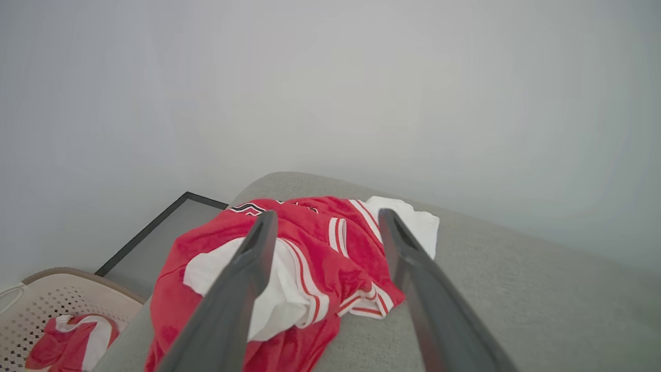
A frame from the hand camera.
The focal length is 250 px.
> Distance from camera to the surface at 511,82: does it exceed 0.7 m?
No.
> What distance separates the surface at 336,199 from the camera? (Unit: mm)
About 355 mm.
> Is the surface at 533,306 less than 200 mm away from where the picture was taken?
No.
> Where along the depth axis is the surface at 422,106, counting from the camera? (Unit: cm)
About 46.6 cm.
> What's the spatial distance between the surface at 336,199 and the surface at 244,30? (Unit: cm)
About 36.7 cm.
